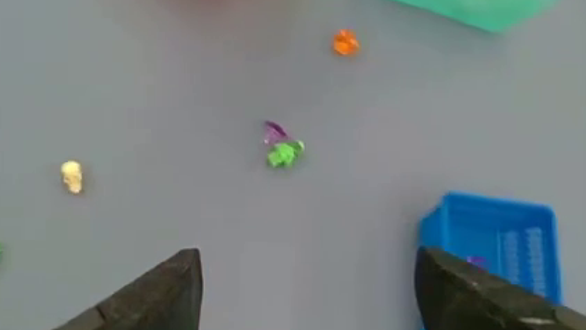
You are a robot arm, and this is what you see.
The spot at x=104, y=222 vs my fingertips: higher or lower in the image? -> higher
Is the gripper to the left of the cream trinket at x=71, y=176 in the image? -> no
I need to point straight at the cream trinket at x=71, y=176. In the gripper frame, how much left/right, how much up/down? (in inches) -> left: 6.4 and down: 2.0
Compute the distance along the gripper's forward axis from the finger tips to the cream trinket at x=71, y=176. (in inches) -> 9.3
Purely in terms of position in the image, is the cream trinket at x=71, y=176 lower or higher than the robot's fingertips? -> higher
